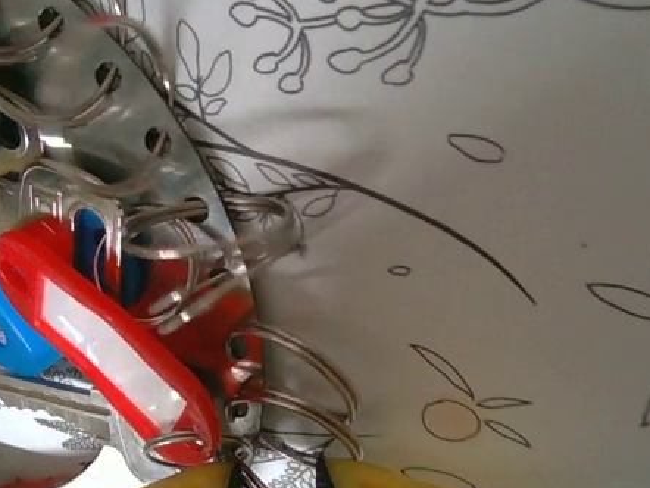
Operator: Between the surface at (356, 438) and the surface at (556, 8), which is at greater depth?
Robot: The surface at (356, 438) is further away.
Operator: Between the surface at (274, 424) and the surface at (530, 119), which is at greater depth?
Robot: The surface at (274, 424) is further away.
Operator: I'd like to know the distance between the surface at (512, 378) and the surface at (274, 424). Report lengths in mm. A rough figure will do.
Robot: About 41 millimetres, straight-line.
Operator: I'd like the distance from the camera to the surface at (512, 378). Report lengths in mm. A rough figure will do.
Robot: It's about 83 millimetres away.
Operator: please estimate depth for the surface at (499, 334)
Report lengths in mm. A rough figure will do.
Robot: 81 millimetres.
